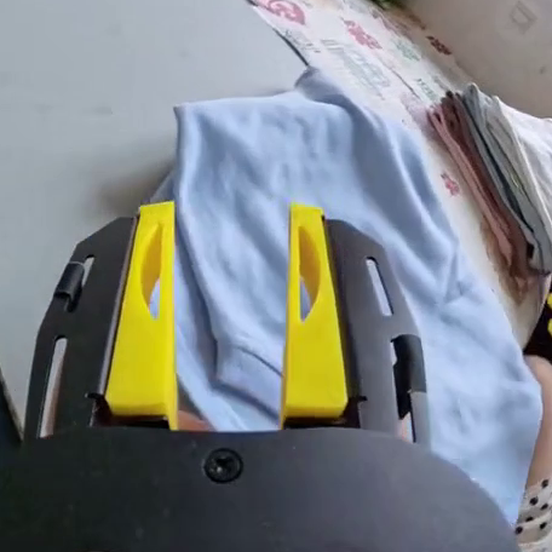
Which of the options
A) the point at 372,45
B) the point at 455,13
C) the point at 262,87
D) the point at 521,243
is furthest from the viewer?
the point at 455,13

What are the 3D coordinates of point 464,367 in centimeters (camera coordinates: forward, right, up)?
(52.0, 30.8, -16.0)

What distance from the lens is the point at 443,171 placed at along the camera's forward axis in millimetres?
833

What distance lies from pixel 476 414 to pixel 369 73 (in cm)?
89.4

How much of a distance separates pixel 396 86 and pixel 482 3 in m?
1.338

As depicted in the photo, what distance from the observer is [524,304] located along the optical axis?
2.717 ft

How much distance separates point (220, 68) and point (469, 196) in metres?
0.741

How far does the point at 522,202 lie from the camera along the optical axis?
0.799 m

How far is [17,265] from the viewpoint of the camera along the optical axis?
265 mm

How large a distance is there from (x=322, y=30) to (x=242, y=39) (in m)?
0.438

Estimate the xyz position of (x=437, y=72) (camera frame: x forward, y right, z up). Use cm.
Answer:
(132.5, 80.2, 90.6)

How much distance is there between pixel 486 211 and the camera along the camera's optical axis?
860 mm

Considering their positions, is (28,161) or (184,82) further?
(184,82)

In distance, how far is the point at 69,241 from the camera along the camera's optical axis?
0.298 meters

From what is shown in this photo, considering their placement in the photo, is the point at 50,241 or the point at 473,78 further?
the point at 473,78

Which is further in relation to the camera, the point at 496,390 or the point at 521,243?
the point at 521,243

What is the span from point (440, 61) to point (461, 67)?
1.116ft

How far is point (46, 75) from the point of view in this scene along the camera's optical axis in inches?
13.15

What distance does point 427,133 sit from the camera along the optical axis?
888mm

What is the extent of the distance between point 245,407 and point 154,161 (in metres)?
0.295

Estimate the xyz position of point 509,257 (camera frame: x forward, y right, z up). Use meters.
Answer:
(0.847, 0.654, 0.021)

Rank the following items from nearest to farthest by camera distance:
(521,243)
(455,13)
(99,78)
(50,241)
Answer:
(50,241) < (99,78) < (521,243) < (455,13)

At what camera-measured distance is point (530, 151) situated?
0.798 metres
